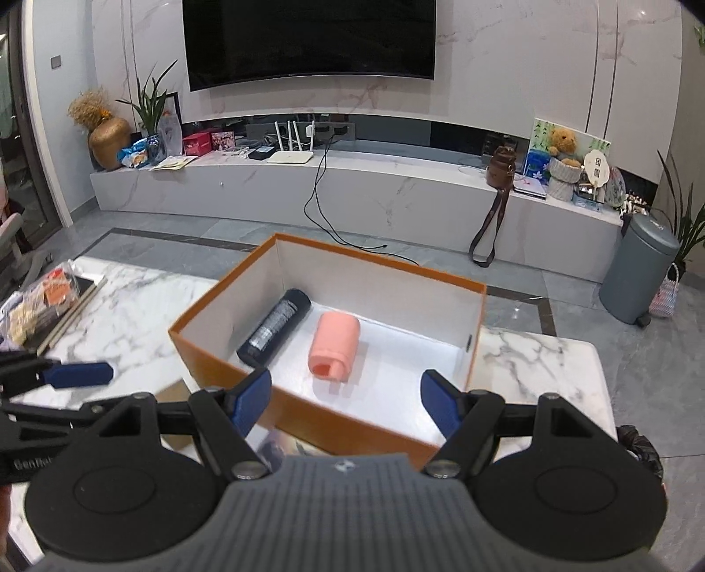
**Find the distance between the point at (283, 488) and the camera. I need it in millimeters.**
Measured from the camera, the point at (283, 488) is 50 mm away.

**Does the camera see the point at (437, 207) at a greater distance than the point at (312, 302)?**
yes

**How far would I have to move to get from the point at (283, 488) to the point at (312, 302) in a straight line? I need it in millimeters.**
Taking depth into account, the point at (283, 488) and the point at (312, 302) are 449 mm apart.

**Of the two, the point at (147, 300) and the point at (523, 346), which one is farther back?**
For the point at (147, 300) versus the point at (523, 346), the deeper object is the point at (147, 300).

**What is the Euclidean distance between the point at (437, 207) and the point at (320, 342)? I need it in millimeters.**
Between the point at (437, 207) and the point at (320, 342), the distance is 1019 mm.

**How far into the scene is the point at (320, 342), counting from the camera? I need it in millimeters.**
The estimated depth of the point at (320, 342) from the camera is 379 mm.

